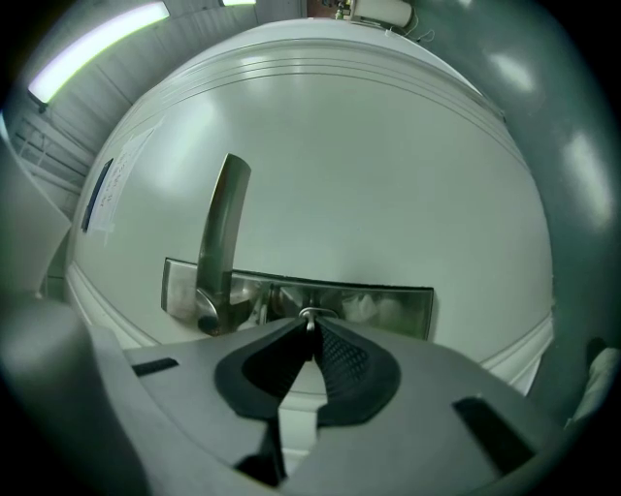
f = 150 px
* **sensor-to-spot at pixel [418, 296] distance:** 12.8 centimetres
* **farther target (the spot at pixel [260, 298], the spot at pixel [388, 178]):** the spot at pixel [388, 178]
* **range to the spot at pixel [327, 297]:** 13.0 centimetres
